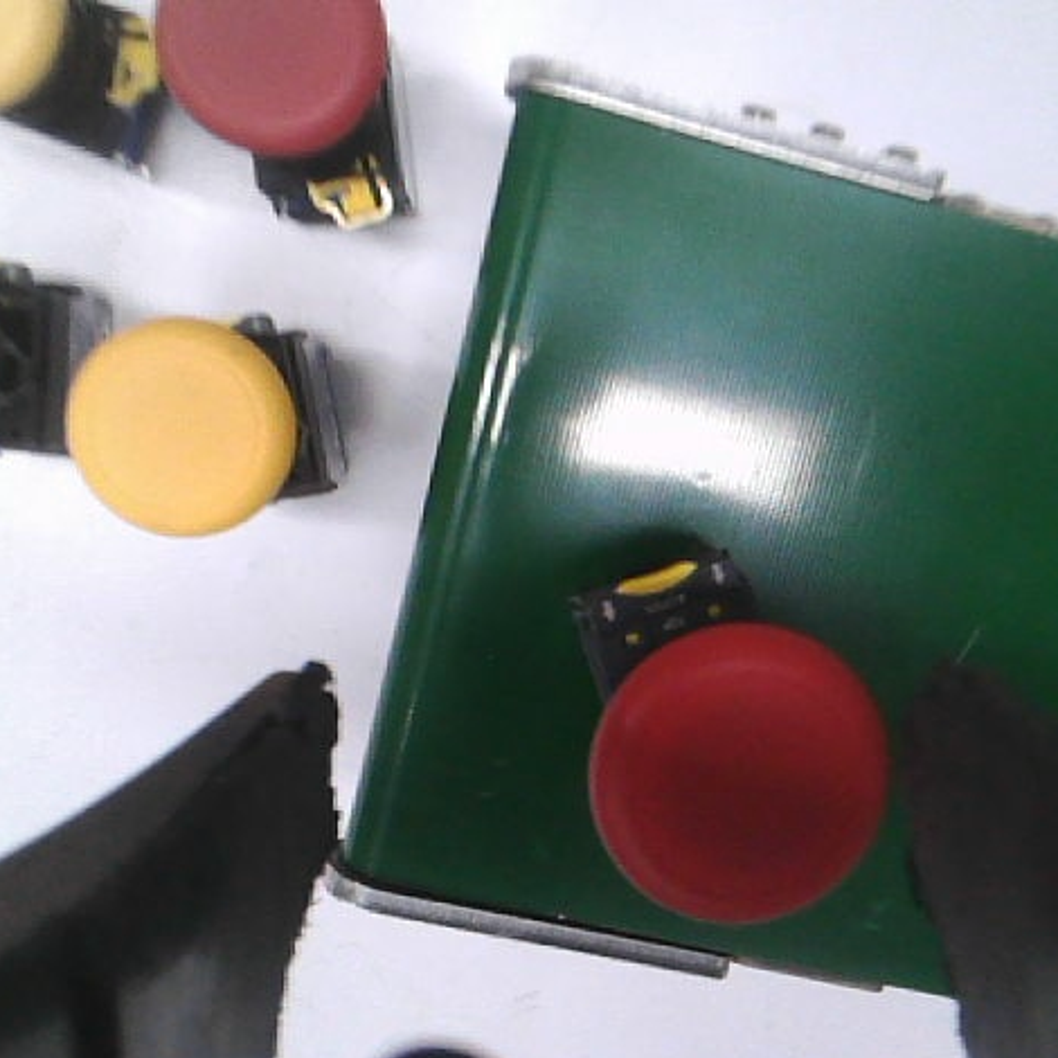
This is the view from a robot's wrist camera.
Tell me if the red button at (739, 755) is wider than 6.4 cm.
nope
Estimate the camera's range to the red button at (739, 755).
Estimated at 6.2 in.
